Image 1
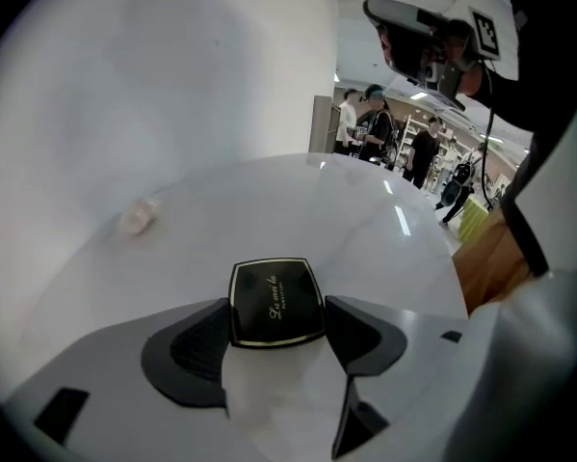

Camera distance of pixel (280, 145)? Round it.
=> 65 cm
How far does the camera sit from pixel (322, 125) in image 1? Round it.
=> 92 cm
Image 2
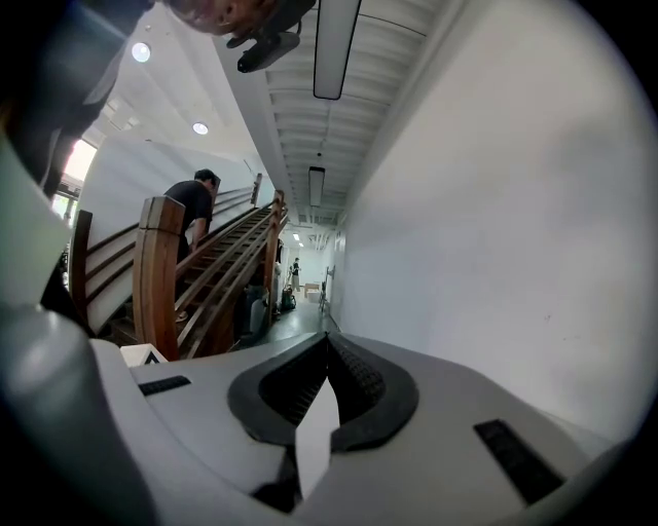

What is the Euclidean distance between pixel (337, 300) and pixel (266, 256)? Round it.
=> 153 cm
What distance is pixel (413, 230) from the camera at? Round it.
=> 78 cm
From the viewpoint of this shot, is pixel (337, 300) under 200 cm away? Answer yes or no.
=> no
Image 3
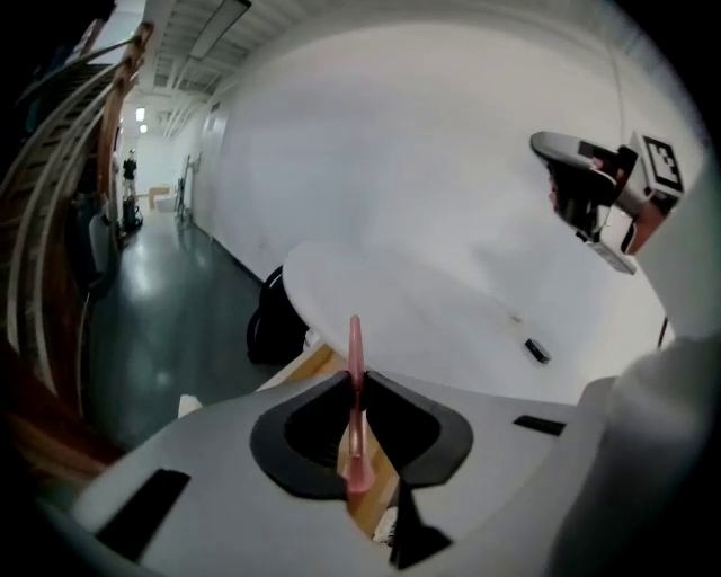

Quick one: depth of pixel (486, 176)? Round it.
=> 47 cm
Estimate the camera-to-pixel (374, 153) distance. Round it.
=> 64 cm
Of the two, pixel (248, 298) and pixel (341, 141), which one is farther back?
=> pixel (248, 298)
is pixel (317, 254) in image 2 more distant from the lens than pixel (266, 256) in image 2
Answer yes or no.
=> yes
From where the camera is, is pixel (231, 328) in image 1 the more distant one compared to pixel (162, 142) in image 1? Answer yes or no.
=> no
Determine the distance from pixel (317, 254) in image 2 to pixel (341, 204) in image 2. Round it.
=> 142 cm
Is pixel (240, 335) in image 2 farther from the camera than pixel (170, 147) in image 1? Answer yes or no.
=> yes
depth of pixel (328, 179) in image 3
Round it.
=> 79 cm
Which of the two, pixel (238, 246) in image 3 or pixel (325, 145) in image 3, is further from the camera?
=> pixel (238, 246) in image 3
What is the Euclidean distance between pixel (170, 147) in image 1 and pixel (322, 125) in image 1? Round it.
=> 105 cm
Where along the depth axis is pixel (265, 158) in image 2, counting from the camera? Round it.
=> 176 cm
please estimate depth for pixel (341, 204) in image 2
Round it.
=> 333 cm
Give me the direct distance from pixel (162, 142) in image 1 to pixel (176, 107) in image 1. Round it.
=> 8 cm
